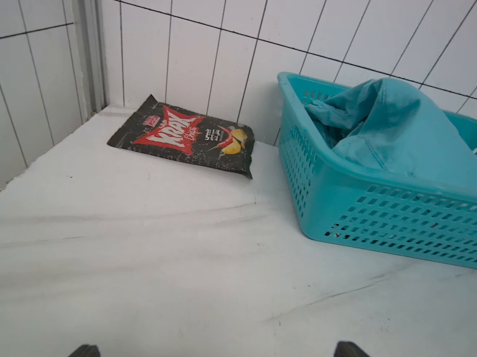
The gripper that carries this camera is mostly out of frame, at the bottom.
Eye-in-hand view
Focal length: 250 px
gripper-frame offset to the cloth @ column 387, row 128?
0.189 meters right / 0.044 meters up / 0.203 meters forward
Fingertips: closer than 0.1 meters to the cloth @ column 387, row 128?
No
